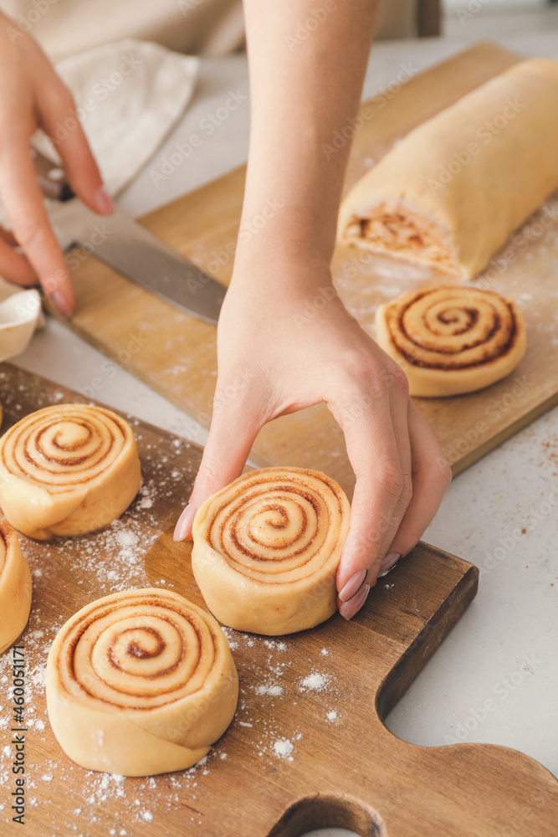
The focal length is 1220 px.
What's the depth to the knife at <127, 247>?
It's roughly 58.0 cm from the lens.
